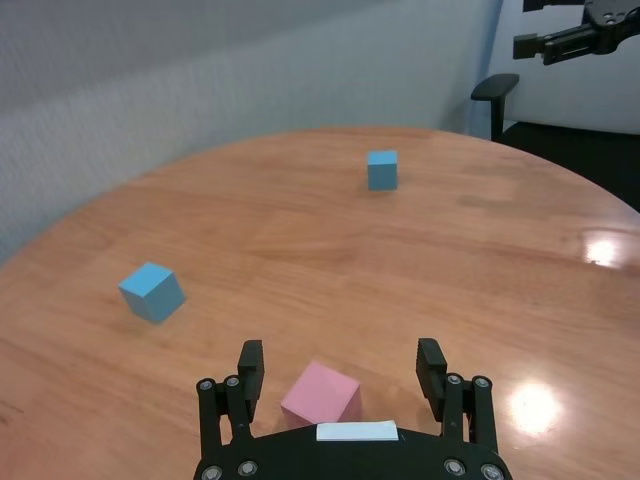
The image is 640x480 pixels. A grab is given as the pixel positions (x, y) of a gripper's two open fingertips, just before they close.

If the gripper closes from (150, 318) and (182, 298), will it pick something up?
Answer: No

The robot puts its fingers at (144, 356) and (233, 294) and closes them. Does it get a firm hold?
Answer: No

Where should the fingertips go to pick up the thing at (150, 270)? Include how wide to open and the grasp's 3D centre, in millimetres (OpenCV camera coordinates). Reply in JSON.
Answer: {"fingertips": [[120, 326], [182, 275]], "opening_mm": 62, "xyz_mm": [-128, 44, 308]}

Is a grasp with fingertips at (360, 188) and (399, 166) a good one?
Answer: Yes

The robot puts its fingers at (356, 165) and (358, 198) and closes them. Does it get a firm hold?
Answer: No

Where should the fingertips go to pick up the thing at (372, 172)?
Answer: [[359, 178], [407, 177]]

